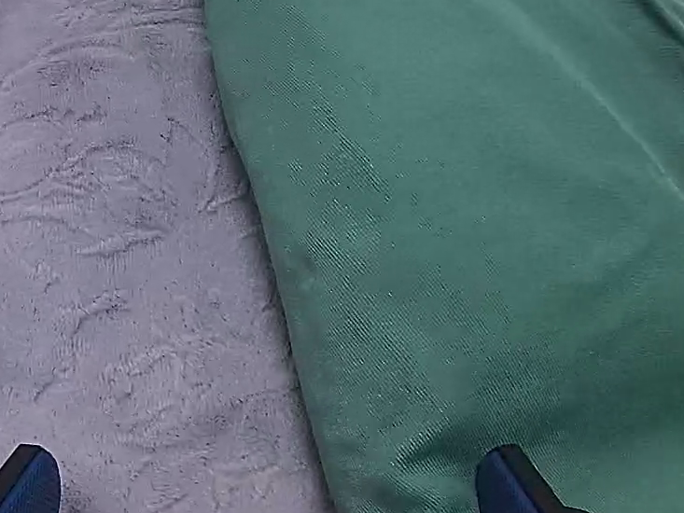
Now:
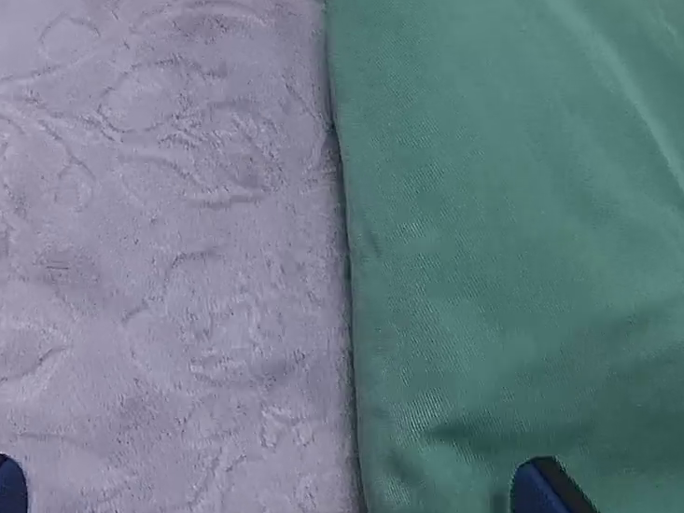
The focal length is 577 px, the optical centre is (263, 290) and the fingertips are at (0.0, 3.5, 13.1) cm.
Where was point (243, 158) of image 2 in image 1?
[133, 200]
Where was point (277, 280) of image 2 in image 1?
[194, 324]
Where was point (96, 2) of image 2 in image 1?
out of view
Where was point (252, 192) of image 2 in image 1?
[149, 235]
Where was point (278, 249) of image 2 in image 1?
[188, 291]
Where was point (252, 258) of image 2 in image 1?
[162, 306]
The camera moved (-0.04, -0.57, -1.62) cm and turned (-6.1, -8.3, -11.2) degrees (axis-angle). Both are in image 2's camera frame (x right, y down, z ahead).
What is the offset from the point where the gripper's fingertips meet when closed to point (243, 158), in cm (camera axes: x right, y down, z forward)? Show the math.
Same point in image 1: (133, 200)
Lens distortion: small
Without the rotation = (133, 200) rotated by (6.1, 8.3, 11.2) degrees = (242, 123)
Parallax in y = 123 - 158 = -35 px
Pixels from centre = 123 - 290 = -167 px
Depth = (focal length * move down - pixels from centre * move ahead) / parallax = (577 * (-0.57) - (-167) * (-1.62)) / (-35) = (-328.89 - 270.54) / (-35) = -599.43 / (-35) = 17.1 cm
Right of the camera = (x - centre x) * depth / focal length = (243 - 263) * 17.1 / 577 = -0.6 cm
Down from the camera = (y - centre y) * depth / focal length = (158 - 290) * 17.1 / 577 = -3.9 cm
From the fingertips = (right, down, depth) - fingertips = (-0.6, -3.9, 17.1) - (0.0, 3.5, 13.1) = (-0.6, -7.4, 4.0) cm
Would closing now pinch that exact spot? no
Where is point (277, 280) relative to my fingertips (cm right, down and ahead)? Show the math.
Same point in image 1: (194, 324)
Lens distortion: small
Without the rotation = (194, 324) rotated by (6.1, 8.3, 11.2) degrees = (278, 257)
Parallax in y = 257 - 280 = -23 px
Pixels from centre = 257 - 290 = -33 px
Depth = (focal length * move down - pixels from centre * move ahead) / parallax = (577 * (-0.57) - (-33) * (-1.62)) / (-23) = (-328.89 - 53.46) / (-23) = -382.35 / (-23) = 16.6 cm
Right of the camera = (x - centre x) * depth / focal length = (277 - 263) * 16.6 / 577 = 0.4 cm
Down from the camera = (y - centre y) * depth / focal length = (280 - 290) * 16.6 / 577 = -0.3 cm
From the fingertips = (right, down, depth) - fingertips = (0.4, -0.3, 16.6) - (0.0, 3.5, 13.1) = (0.4, -3.8, 3.5) cm
Would closing now pinch that exact spot? no
